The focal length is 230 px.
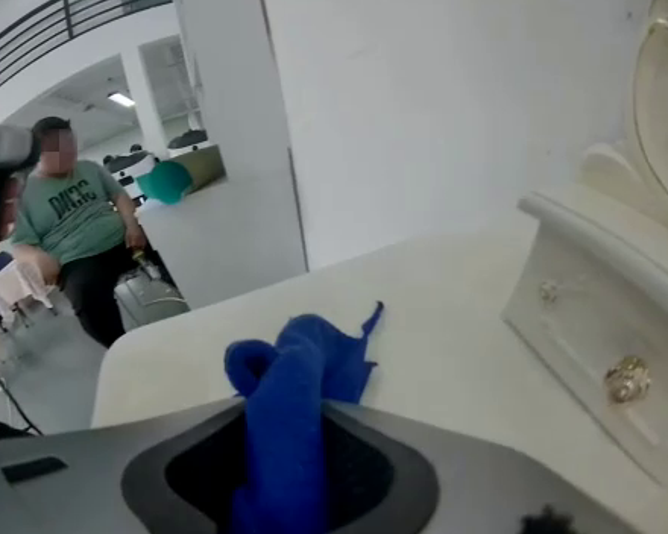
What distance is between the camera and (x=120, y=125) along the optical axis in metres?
2.734

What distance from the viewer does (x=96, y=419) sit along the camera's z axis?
0.083 m

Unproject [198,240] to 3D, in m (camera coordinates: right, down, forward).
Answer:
(-0.513, -0.110, 0.773)

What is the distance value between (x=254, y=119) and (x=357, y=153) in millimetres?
466

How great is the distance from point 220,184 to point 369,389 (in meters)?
0.834

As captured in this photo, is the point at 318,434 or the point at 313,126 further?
the point at 313,126

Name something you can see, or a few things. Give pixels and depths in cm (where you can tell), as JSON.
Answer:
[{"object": "tabletop", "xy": [437, 298], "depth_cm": 18.1}, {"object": "knob", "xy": [626, 378]}, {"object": "cloth", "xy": [289, 405], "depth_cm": 8.0}]

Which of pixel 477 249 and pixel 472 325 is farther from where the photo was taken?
pixel 477 249

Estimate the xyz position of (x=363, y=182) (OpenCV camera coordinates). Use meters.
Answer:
(0.068, -0.186, 0.502)

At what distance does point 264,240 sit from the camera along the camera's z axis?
36.50 inches

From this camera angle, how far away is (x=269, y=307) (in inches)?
7.04

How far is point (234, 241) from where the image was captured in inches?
33.77

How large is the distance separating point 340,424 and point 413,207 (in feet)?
1.259

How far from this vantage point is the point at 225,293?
946 mm

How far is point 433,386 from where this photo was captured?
12.0 cm

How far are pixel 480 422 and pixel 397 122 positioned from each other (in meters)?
0.410

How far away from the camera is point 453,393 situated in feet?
0.376

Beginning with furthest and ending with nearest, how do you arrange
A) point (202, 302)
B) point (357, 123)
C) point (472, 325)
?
point (202, 302)
point (357, 123)
point (472, 325)
